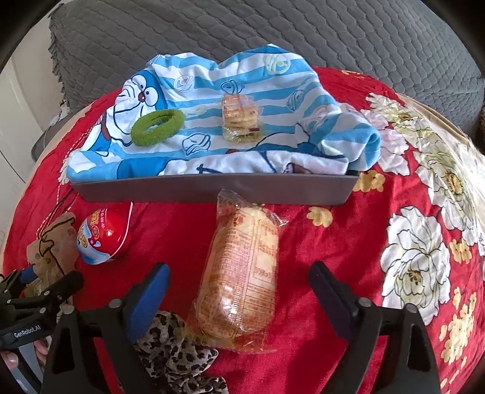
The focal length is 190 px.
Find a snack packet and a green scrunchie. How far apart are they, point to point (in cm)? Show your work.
Snack packet: pixel (233, 308), depth ≈ 8.1 cm
Green scrunchie: pixel (169, 121), depth ≈ 19.8 cm
Difference across the image ≈ 18.0 cm
Depth difference = 19.8 - 8.1 = 11.7 cm
Straight-line distance = √(difference across the image² + depth difference²) = √(18.0² + 11.7²) = 21.5 cm
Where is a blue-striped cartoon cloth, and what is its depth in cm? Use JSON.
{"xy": [309, 134], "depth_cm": 15.1}
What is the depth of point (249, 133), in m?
0.184
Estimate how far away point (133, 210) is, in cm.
16.7
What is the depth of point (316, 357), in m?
0.083
